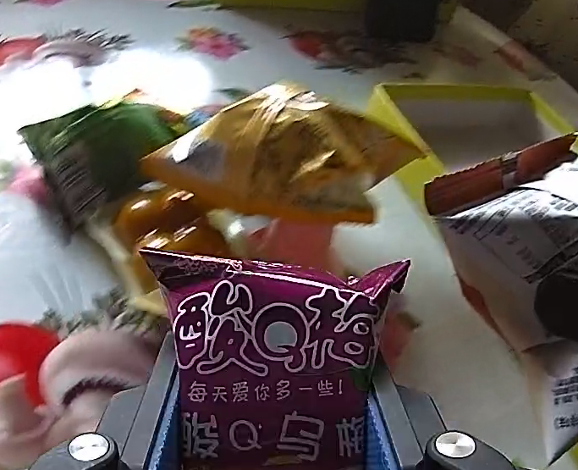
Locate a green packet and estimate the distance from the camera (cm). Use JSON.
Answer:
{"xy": [91, 147], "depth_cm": 22.7}

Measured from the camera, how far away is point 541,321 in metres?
0.14

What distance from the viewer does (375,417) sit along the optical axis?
89 millimetres

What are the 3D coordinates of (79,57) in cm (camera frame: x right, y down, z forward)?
(-14.7, -12.5, 33.1)

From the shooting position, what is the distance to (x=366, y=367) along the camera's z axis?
0.320 ft

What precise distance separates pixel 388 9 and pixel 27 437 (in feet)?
1.44

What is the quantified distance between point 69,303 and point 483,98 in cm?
30.5

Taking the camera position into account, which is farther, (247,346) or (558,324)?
(558,324)

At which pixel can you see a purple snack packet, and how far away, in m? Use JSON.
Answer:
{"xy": [277, 325], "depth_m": 0.099}

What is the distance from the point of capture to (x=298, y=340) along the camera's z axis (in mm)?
98

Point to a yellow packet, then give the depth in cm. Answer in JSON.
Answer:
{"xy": [286, 156], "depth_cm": 18.9}

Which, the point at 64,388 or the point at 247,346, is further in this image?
the point at 64,388

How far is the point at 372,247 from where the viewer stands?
26.1 centimetres

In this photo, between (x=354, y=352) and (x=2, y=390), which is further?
(x=2, y=390)

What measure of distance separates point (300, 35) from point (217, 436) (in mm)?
385

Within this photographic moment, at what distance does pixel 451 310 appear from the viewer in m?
0.24

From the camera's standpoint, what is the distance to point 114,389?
18.0cm

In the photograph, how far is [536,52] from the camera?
79.1cm

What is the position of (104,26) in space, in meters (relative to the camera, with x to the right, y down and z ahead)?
(-0.145, -0.164, 0.369)

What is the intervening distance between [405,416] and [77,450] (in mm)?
58
